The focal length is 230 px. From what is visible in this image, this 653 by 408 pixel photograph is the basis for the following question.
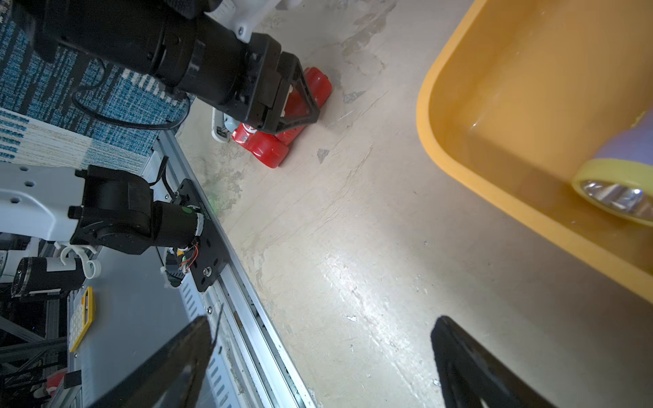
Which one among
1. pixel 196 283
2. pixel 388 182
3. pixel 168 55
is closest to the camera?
pixel 168 55

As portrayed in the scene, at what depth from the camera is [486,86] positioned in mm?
189

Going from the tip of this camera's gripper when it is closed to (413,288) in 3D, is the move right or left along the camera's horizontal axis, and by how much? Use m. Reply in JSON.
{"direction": "right", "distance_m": 0.077}

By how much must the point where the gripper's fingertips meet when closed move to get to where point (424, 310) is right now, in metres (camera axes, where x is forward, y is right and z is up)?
(0.093, 0.084, -0.033)

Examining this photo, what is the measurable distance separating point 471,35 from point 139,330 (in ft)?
1.998

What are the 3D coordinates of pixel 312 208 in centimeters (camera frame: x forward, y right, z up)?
(27.1, -1.2, -0.7)

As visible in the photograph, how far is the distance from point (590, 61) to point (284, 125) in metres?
0.239

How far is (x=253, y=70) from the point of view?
194 mm

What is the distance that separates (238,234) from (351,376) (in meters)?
0.219

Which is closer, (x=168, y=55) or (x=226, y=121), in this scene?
(x=168, y=55)

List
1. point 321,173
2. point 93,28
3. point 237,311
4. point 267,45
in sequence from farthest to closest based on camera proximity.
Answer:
point 237,311, point 321,173, point 267,45, point 93,28

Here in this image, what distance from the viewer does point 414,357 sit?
18.6cm

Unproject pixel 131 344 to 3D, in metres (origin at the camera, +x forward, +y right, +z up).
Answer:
(0.427, -0.356, -0.248)

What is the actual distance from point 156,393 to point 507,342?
0.202m

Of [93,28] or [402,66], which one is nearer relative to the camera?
[93,28]

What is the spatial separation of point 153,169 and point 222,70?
1.544ft

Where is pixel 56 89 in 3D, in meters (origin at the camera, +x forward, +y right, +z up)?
(0.430, -0.501, 0.198)

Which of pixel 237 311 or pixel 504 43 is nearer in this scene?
pixel 504 43

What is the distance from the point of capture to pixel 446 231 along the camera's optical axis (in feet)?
0.628

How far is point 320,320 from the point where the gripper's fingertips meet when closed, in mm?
155

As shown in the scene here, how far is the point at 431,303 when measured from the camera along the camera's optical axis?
0.187 meters

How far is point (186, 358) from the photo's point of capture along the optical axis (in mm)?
79

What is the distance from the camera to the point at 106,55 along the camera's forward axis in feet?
0.481

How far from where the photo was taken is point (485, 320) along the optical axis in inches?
6.56

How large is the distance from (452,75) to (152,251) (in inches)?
21.78

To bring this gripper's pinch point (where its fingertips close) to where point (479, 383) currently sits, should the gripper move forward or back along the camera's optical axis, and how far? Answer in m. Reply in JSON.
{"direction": "back", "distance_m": 0.025}

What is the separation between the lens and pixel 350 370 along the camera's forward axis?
211 millimetres
